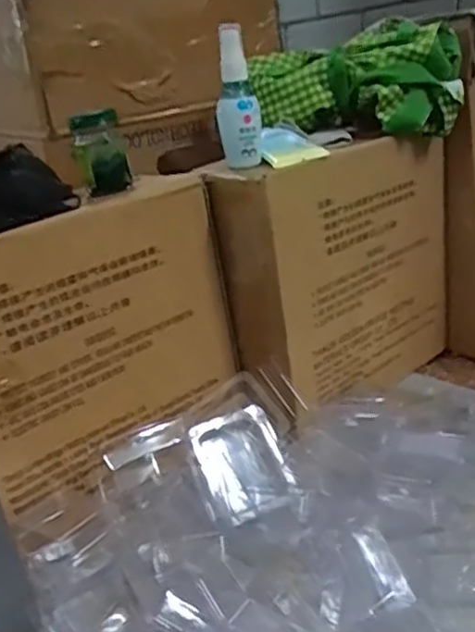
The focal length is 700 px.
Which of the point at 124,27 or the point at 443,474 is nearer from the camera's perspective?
the point at 443,474

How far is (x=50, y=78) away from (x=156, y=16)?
0.471 feet

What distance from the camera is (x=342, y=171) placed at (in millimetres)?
679

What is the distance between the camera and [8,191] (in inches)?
22.48

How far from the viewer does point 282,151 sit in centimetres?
67.7

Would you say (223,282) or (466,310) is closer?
(223,282)

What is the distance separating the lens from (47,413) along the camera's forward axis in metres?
0.572

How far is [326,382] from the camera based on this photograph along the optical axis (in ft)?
2.333

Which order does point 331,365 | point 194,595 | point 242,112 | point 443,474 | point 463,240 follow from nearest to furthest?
point 194,595, point 443,474, point 242,112, point 331,365, point 463,240

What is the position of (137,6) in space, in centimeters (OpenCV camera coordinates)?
(-11.1, -34.4, 80.0)

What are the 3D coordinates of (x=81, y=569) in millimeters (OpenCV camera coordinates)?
(-118, 192, 522)

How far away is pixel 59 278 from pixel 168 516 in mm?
216

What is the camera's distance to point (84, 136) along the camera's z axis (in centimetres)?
63.0

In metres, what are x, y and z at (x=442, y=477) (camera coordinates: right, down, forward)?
(0.171, 0.136, 0.573)

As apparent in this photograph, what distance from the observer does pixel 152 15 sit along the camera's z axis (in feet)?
2.654

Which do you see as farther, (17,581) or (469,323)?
(469,323)

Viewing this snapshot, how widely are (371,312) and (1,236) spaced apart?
1.291ft

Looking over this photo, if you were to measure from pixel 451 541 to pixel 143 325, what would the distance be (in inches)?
12.50

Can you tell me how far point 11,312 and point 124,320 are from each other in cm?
10.8

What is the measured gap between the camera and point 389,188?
73.3 cm

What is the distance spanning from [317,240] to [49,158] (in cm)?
36.1

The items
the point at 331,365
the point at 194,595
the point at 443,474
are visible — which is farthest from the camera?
the point at 331,365

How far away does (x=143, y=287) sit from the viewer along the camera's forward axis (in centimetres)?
62.0
